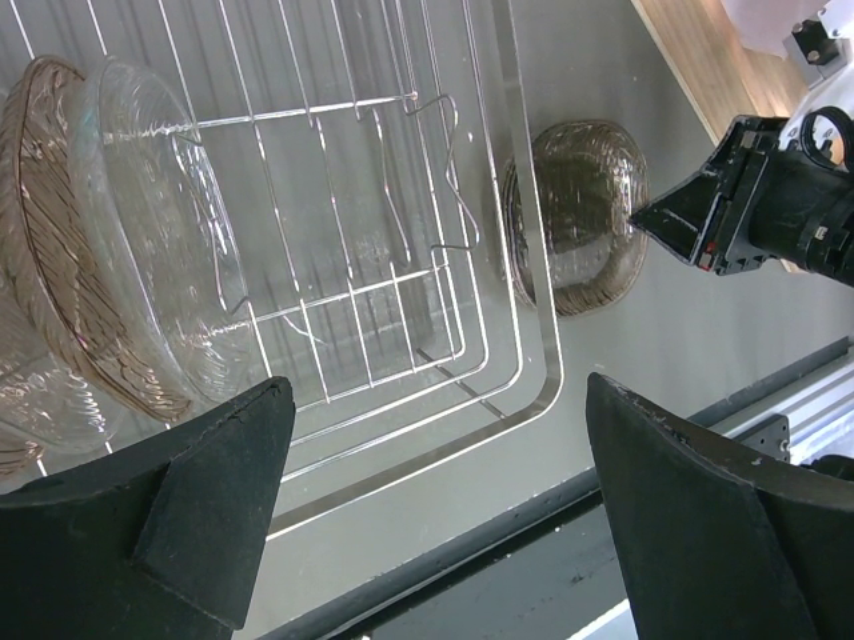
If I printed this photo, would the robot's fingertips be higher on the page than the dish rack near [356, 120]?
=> no
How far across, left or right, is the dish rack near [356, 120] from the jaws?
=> 2.1 in left
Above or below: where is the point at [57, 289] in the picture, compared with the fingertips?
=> above
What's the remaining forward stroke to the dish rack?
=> around 9.1 in
